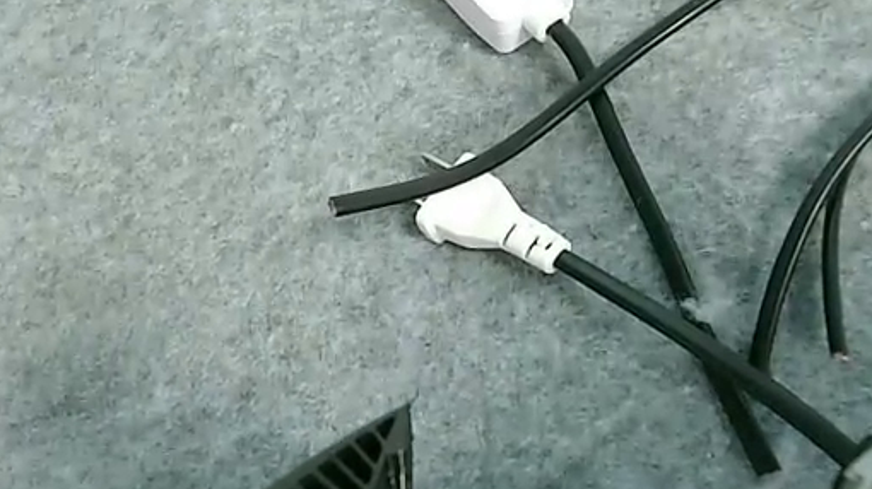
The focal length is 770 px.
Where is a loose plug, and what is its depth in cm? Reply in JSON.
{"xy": [483, 217], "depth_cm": 19.4}
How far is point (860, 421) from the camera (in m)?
0.17
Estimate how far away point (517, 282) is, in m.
0.20
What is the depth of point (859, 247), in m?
0.18
